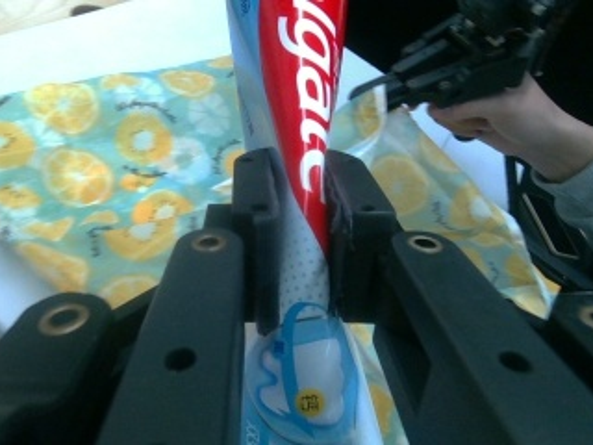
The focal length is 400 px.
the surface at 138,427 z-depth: 44 millimetres.
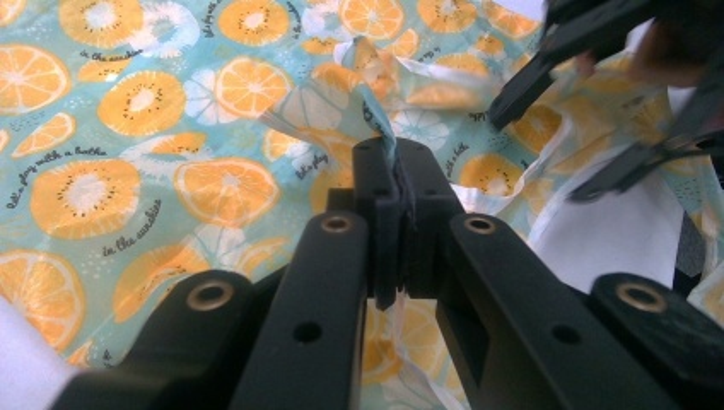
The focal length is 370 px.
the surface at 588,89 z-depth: 258 millimetres.
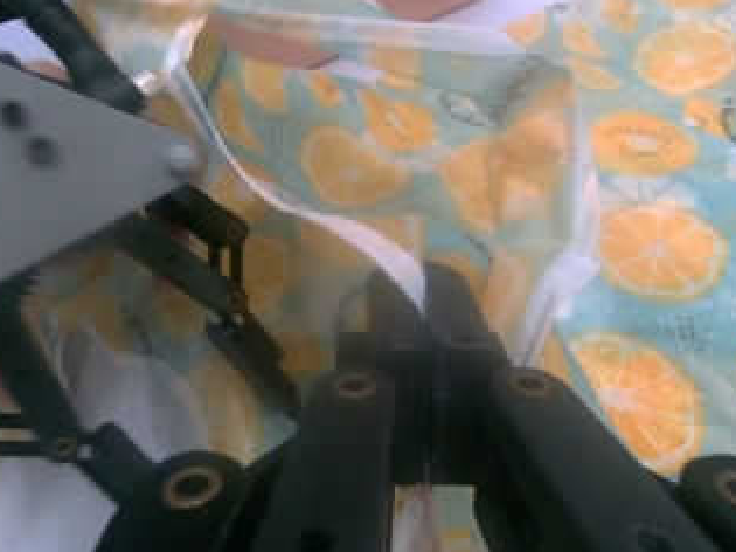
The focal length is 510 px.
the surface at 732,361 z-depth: 170 millimetres.
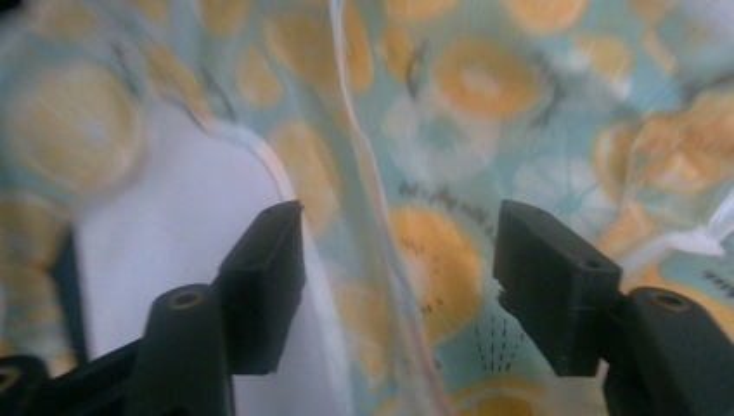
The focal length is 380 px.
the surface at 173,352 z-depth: 55 millimetres.
